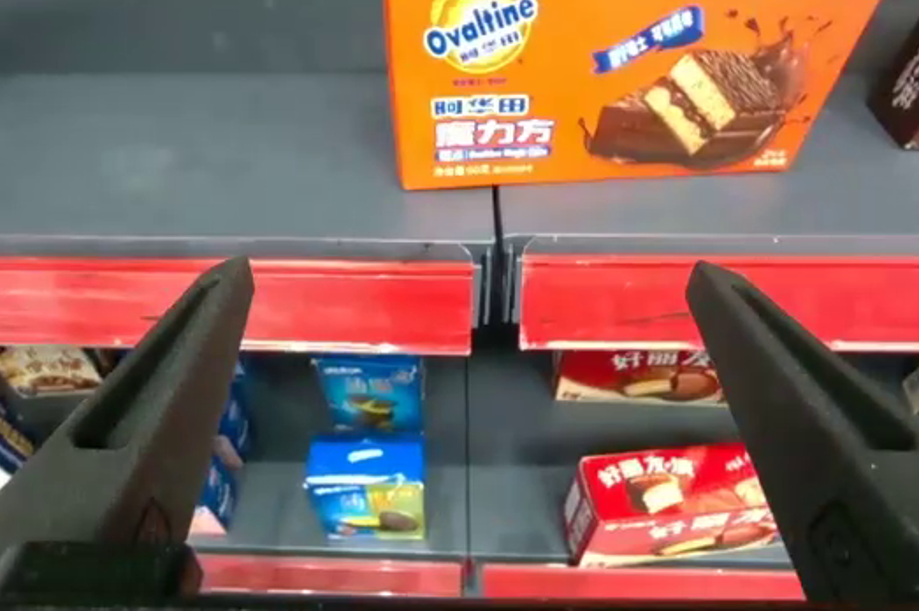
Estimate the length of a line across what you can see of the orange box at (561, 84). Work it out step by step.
Actual size ≈ 17.2 cm
Endpoints: (390, 84), (833, 84)
Size in pixels = 833 - 390 = 443 px
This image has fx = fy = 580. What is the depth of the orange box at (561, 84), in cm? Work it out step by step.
Depth = focal length * actual size / size in pixels = 580 * 17.2 / 443 = 22.5 cm
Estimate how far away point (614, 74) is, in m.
0.219
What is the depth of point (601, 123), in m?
0.234
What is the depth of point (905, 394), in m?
0.615
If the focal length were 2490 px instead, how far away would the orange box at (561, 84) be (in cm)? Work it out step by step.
Depth = focal length * actual size / size in pixels = 2490 * 17.2 / 443 = 96.7 cm
